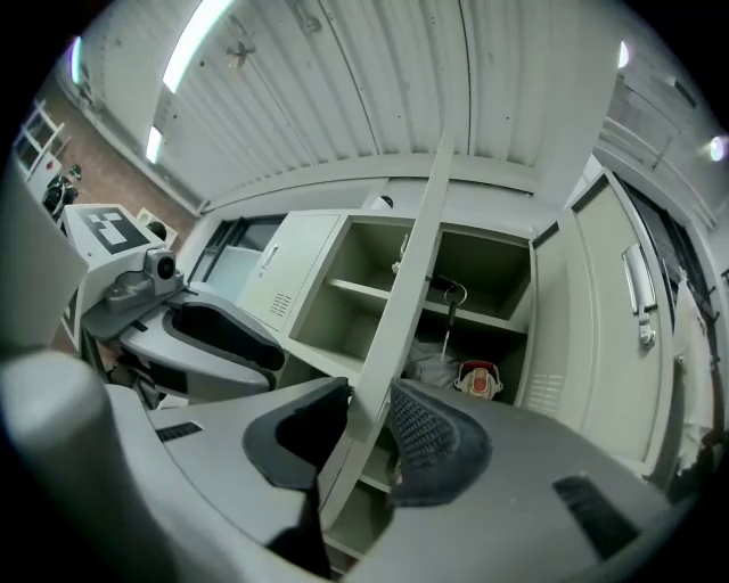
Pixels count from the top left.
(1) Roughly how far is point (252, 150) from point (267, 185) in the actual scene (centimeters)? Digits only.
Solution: 50.5
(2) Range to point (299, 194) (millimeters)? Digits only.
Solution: 1717
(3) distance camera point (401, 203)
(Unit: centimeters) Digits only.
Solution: 116.3
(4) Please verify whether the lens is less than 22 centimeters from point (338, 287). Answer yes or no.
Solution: No
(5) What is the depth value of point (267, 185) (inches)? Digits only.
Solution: 77.9
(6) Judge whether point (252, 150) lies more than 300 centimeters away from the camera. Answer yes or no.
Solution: No
